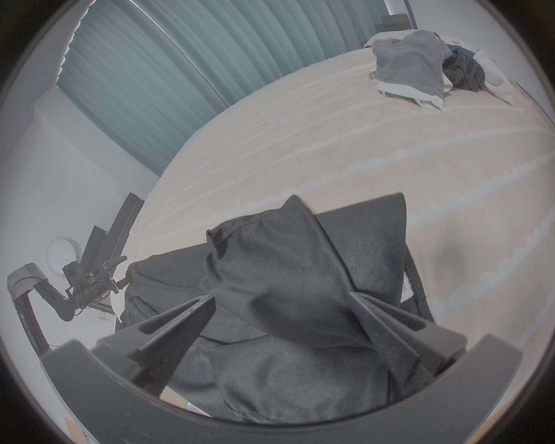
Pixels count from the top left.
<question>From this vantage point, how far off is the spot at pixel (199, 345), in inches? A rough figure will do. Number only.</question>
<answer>5</answer>
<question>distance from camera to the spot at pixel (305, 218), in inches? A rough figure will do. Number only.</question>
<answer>6</answer>
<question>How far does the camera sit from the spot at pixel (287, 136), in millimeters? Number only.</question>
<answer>259</answer>
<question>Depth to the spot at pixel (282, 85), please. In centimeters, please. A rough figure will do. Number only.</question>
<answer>57</answer>
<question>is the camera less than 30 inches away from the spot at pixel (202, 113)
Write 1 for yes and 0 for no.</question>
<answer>0</answer>
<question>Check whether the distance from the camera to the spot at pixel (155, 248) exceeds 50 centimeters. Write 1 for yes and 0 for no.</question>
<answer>0</answer>
